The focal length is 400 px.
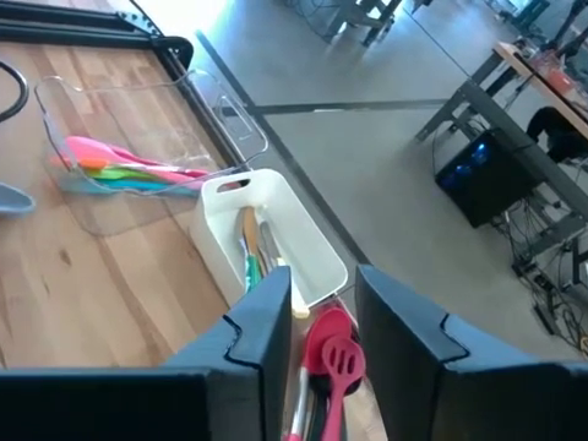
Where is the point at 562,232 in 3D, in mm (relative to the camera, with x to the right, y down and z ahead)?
(1784, 77, 2635)

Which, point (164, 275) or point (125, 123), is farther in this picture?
point (125, 123)

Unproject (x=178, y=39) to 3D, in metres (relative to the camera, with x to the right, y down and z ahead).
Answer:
(-0.215, -0.335, 0.735)

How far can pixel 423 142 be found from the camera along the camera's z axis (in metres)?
3.118

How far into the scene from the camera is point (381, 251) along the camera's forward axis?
6.906 feet

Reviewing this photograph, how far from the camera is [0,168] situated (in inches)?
18.21

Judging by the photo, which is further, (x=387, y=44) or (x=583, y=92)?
(x=387, y=44)

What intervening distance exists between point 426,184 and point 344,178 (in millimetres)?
751

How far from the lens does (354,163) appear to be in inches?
97.51

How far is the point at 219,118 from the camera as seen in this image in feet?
2.245

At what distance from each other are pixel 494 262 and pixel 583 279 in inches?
28.17

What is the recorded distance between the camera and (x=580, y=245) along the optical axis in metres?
3.009

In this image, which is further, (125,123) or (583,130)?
(583,130)

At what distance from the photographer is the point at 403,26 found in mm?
4504

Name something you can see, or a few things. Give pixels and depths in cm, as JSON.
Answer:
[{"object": "red slotted spatula", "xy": [335, 355], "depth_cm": 46.9}]

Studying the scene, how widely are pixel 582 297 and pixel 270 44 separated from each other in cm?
286.5

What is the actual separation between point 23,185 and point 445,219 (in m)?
2.504

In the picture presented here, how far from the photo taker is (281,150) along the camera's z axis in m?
2.193
